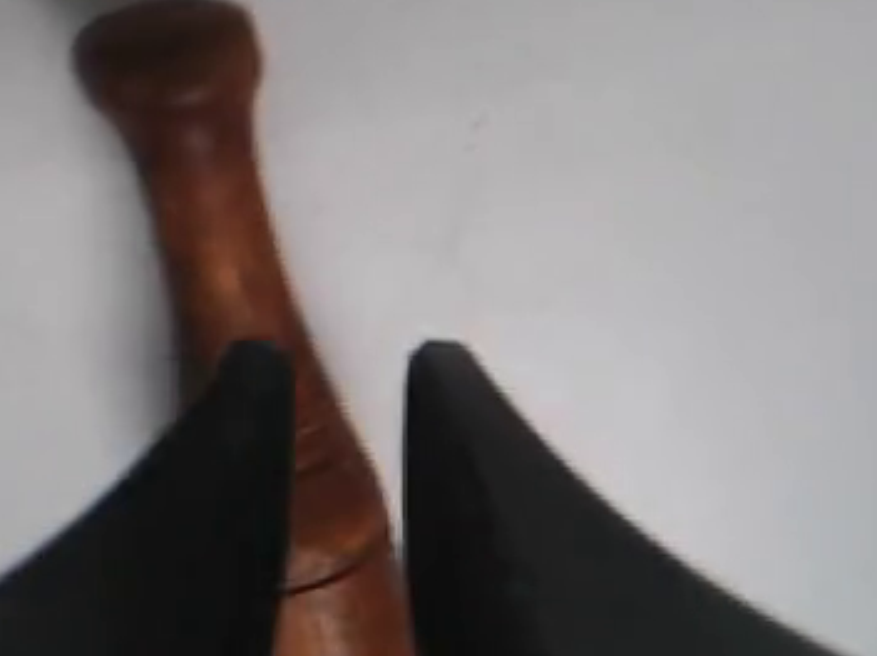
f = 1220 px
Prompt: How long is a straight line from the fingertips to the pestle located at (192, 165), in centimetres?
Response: 5.2 cm

